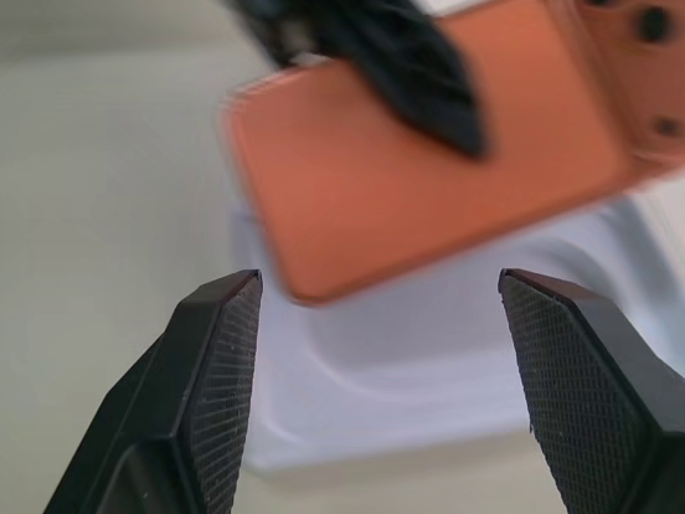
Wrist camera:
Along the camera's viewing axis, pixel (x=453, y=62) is 14.6 cm out.
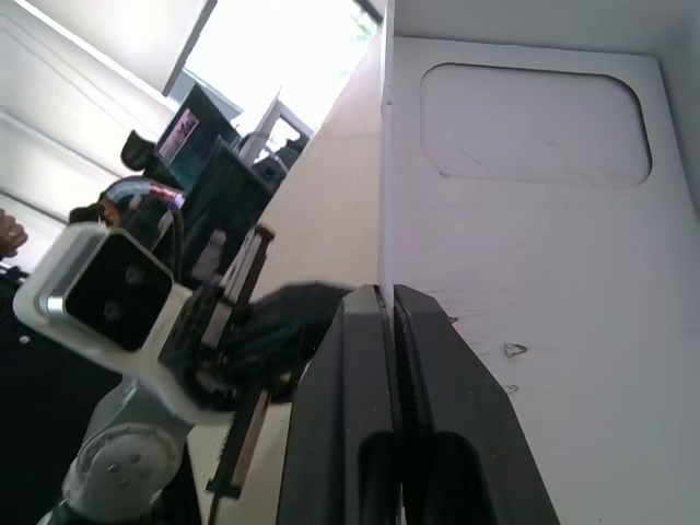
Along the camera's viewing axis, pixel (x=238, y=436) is 18.5 cm out.
